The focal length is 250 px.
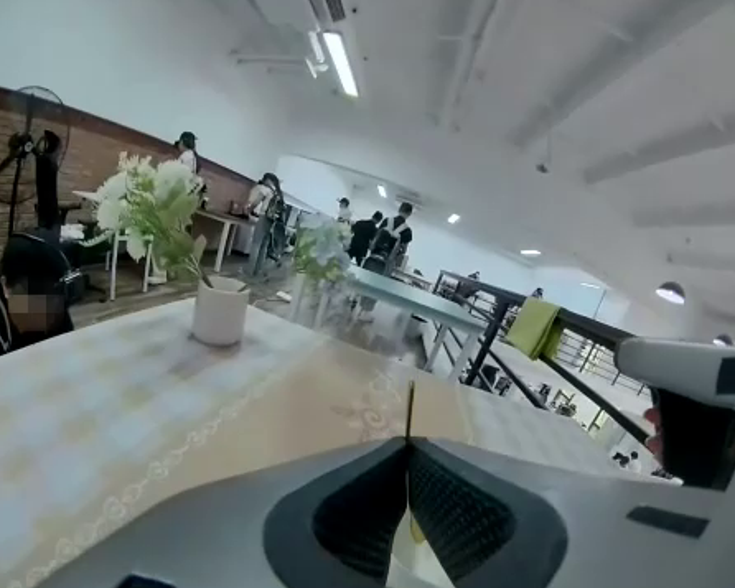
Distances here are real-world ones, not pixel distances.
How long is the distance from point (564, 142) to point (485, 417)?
14.352ft

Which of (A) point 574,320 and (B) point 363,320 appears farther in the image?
(B) point 363,320

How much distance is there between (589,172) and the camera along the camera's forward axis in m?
3.021

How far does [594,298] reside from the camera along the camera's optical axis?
408.3 cm

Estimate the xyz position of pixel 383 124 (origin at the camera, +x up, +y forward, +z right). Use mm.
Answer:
(2943, 3910, 206)

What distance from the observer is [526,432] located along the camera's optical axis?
1.226ft

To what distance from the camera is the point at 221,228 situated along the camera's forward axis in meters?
3.811

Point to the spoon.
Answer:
(409, 412)

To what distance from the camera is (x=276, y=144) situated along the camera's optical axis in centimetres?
416.3

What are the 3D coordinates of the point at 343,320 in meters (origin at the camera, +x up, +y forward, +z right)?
(-0.308, 2.912, -0.284)

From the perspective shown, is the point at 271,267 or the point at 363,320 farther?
the point at 271,267

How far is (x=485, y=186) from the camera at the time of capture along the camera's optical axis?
3825 mm

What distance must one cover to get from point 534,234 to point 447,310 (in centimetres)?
353.1

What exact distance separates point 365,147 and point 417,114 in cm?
106.0

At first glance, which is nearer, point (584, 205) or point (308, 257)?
point (308, 257)

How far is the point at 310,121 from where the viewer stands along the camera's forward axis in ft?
13.451

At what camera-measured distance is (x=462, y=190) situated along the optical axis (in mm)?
3932

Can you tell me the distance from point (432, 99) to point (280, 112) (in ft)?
8.261
